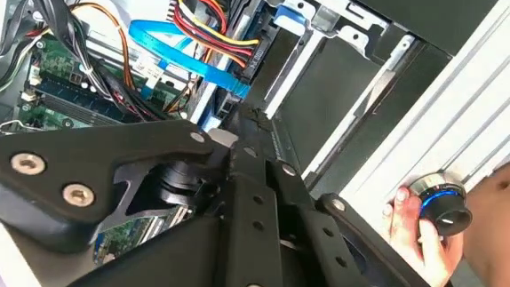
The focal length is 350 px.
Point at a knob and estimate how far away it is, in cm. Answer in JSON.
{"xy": [442, 193], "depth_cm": 42.5}
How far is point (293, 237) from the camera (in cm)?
10.0
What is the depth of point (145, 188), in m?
0.11
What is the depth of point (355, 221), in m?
0.11
